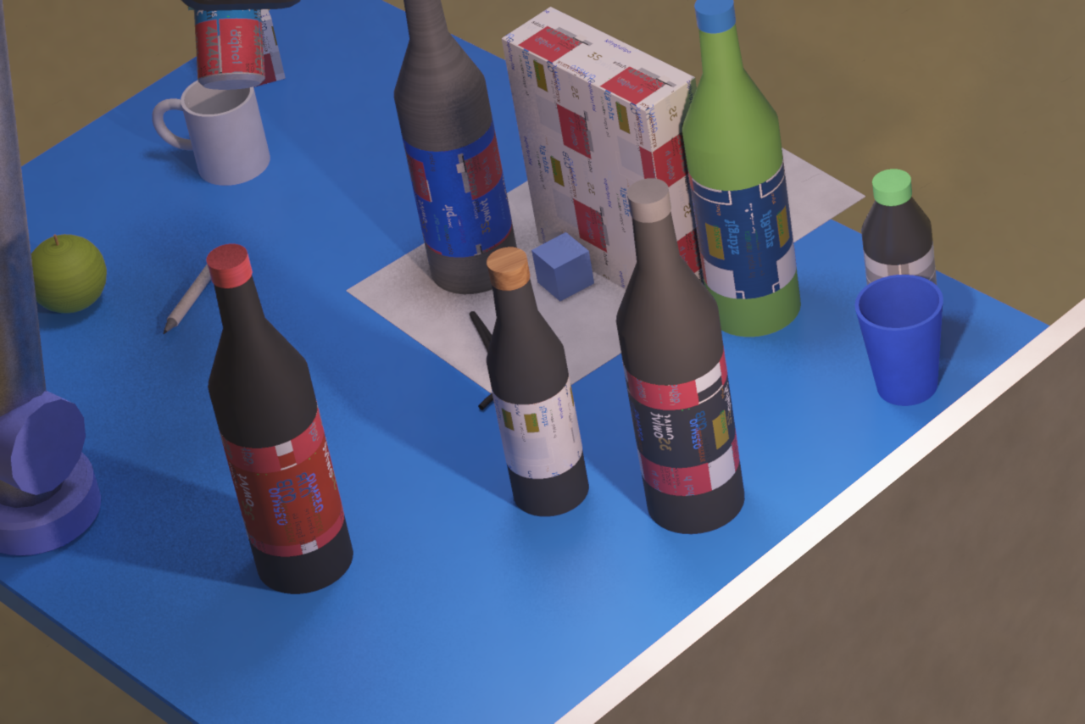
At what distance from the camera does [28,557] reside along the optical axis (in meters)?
2.700

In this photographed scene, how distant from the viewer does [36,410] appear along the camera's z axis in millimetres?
2631

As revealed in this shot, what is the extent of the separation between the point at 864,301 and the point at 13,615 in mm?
1280

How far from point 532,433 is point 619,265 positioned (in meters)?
0.286

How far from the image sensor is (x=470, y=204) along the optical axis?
281.6 centimetres

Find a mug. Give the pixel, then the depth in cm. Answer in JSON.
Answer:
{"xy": [219, 132], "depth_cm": 300.9}

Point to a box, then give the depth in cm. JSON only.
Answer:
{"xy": [598, 136], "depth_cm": 275.1}

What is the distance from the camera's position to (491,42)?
4304 millimetres

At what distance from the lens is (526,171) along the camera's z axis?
286.8 centimetres

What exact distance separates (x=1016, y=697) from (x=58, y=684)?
127.8cm

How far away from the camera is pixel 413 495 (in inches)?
105.91

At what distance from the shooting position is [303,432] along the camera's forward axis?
2.533 meters

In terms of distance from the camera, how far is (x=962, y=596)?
2.459 meters

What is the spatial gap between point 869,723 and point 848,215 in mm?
1555

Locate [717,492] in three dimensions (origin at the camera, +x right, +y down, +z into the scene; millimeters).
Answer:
(132, 98, 2589)

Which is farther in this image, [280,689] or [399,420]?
[399,420]

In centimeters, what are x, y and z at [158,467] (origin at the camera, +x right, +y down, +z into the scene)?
(-31.0, 8.5, 276.1)

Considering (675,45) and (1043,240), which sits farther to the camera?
(675,45)

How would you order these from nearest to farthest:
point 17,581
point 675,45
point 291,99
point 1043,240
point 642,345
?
point 642,345, point 17,581, point 291,99, point 1043,240, point 675,45
